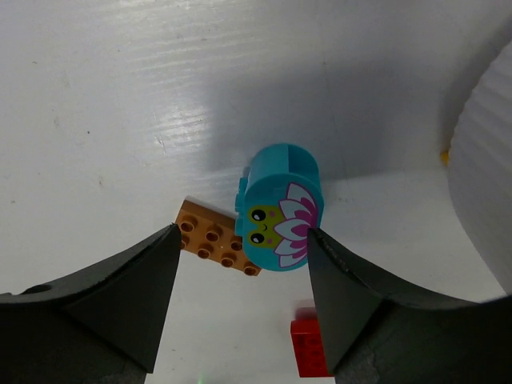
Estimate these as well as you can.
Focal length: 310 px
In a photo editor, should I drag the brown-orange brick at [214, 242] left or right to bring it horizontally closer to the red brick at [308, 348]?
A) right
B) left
A

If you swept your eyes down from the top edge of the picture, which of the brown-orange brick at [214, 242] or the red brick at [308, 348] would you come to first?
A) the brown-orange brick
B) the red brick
A

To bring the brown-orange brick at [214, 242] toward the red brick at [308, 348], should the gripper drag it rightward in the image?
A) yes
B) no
A

